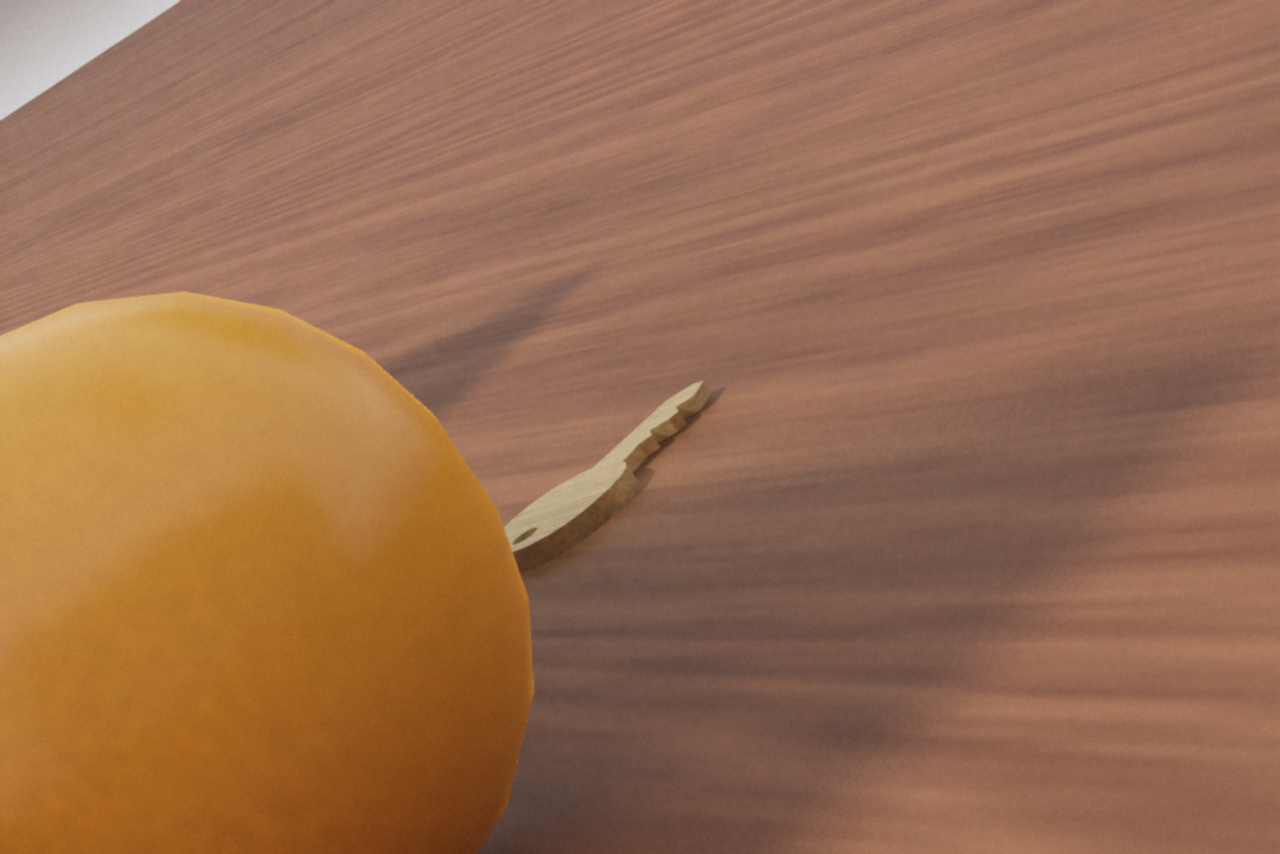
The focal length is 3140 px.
Looking through the camera, pixel (x=610, y=388) is about 48.5 cm away.
In this image, pixel (x=563, y=522) is behind pixel (x=124, y=521) by roughly 13.8 cm.
Comparing how far pixel (x=675, y=734) and the key seen at (x=596, y=487) are from the camera, the nearer is pixel (x=675, y=734).
The estimated distance from pixel (x=216, y=675) to the key seen at (x=596, y=487) is 15.0 cm.
Between pixel (x=113, y=287) and pixel (x=790, y=214), the one more in the foreground is pixel (x=790, y=214).
Pixel (x=216, y=675) lies at roughly 27.1 cm from the camera.
The distance from pixel (x=124, y=521) to pixel (x=113, y=287) is 88.9 cm.
